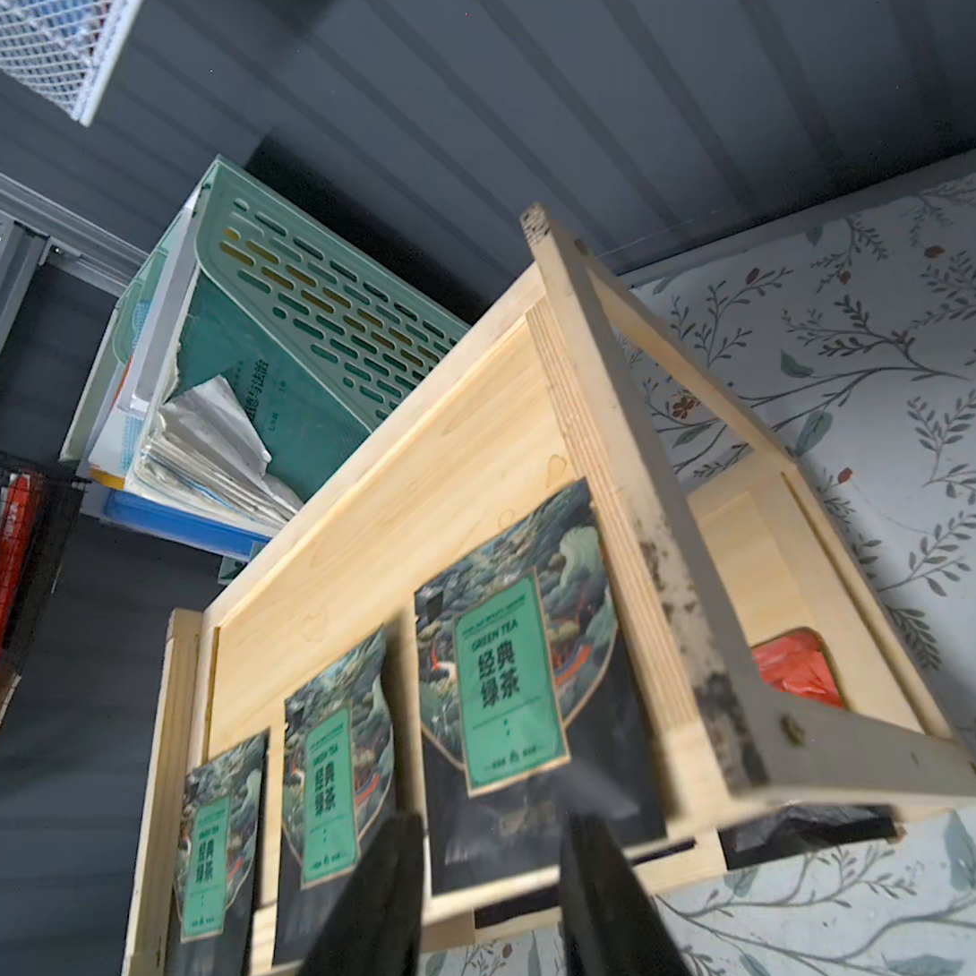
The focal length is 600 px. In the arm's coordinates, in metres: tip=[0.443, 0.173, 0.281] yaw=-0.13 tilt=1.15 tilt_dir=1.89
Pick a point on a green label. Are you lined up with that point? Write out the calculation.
Green label: at (514, 731)
Going straight down, the gripper lands at: (664, 849)
Error right in the image ~ -0.042 m
Error up in the image ~ 0.027 m
Image right, in the arm's axes = (cos(yaw), sin(yaw)) = (cos(-0.13), sin(-0.13)) = (0.992, -0.130)
Image up, in the arm's axes = (-sin(yaw), cos(yaw)) = (0.130, 0.992)
Move = error right * image right + error up * image up = -0.042 * (0.992, -0.130) + 0.027 * (0.130, 0.992) = (-0.038, 0.032) m
Target = tip + move = (0.443, 0.173) + (-0.038, 0.032) = (0.405, 0.205) m
Distance to move = sqrt((-0.038)**2 + 0.032**2) = 0.050 m
Lined up (within 0.02 m)? 0.050 >= 0.02, so no
